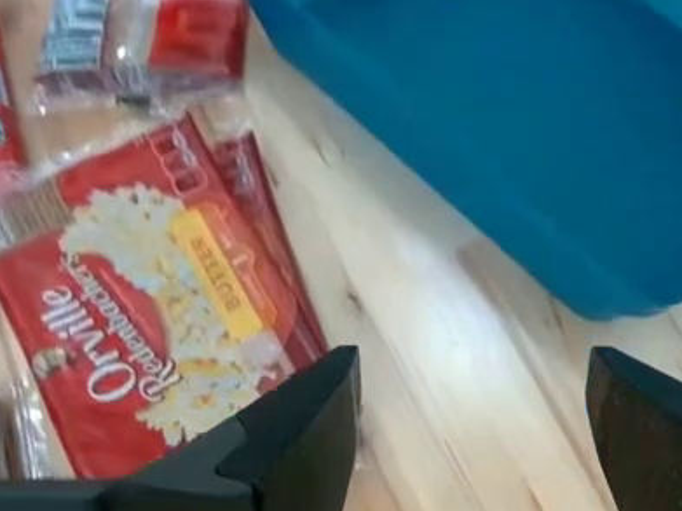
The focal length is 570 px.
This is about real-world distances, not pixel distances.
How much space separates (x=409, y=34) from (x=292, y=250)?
0.144 metres

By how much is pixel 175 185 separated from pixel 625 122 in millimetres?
227

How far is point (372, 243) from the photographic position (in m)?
0.272

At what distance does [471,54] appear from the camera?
30.6 centimetres

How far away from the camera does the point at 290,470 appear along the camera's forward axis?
2.61 inches

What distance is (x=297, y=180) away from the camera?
28.8cm

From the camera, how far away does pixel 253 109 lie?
0.306m

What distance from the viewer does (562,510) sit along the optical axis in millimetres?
220

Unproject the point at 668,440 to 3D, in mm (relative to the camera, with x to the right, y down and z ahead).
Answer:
(44, 25, 69)

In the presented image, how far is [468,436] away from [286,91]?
199 millimetres

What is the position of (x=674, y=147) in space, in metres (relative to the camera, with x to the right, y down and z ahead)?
(0.174, -0.057, 0.273)

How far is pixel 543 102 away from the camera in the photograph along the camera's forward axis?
0.291 metres

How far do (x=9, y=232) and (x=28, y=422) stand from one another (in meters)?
0.082

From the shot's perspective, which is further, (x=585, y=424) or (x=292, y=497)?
(x=585, y=424)

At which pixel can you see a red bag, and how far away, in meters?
[147, 327], 0.237 meters

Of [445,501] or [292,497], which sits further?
[445,501]

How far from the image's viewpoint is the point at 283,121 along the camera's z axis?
0.302 meters
